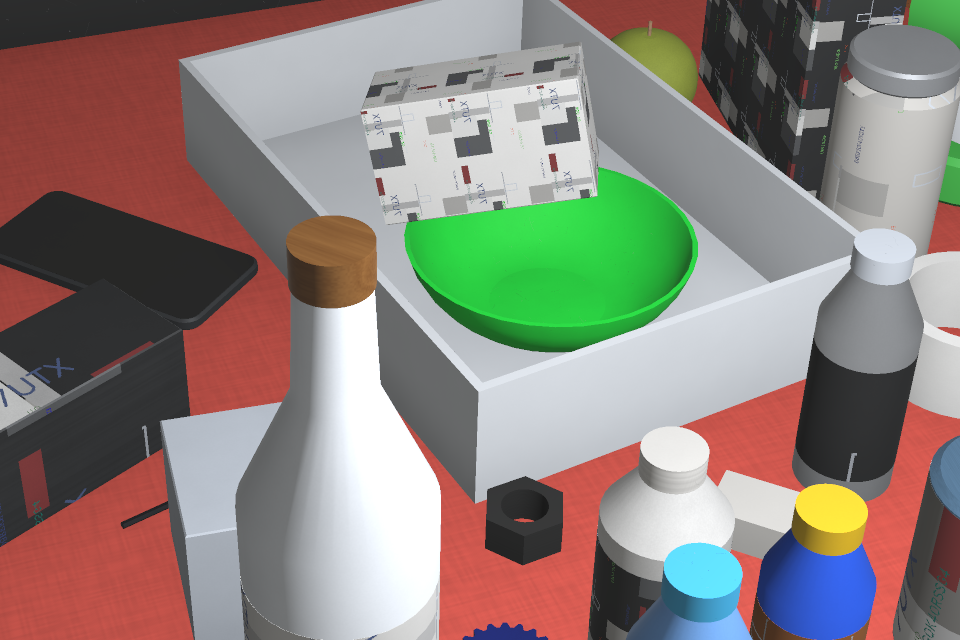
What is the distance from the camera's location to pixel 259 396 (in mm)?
1008

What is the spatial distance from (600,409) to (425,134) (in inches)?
7.49

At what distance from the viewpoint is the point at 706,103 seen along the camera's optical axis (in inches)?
50.36

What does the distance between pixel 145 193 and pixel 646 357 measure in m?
0.386

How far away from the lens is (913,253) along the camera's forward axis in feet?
2.884

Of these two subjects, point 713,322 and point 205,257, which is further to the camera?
point 205,257

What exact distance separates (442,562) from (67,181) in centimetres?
42.3

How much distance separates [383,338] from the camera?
3.240 ft

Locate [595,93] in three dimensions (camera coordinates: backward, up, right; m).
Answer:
(-1.218, 0.152, 0.078)

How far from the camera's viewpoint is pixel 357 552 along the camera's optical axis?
64.0cm

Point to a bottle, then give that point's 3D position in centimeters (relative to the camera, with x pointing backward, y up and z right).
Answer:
(817, 572), at (-75.5, -10.5, 14.0)

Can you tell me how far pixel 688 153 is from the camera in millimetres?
1140

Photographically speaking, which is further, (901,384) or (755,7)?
(755,7)

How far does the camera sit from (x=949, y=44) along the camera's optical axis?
1046 mm

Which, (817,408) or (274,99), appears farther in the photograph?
(274,99)

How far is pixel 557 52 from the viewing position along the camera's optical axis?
41.10 inches

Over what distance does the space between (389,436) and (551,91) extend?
40.5 cm

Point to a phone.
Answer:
[124,257]

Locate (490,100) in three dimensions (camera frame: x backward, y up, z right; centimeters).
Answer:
(-100.8, 12.2, 0.6)
